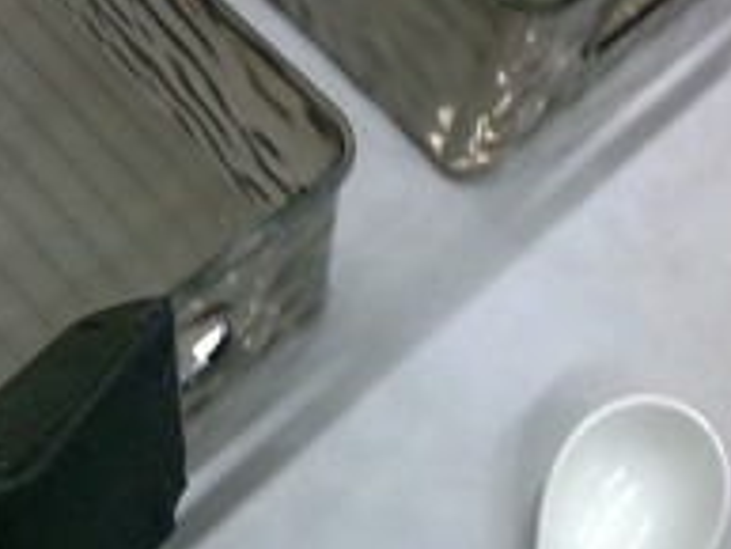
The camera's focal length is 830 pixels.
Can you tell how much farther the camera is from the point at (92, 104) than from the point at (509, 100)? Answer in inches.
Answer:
Approximately 1.6in.
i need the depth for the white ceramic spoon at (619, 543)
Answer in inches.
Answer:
Roughly 7.7in.
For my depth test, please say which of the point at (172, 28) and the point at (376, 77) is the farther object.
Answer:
The point at (376, 77) is the farther one.
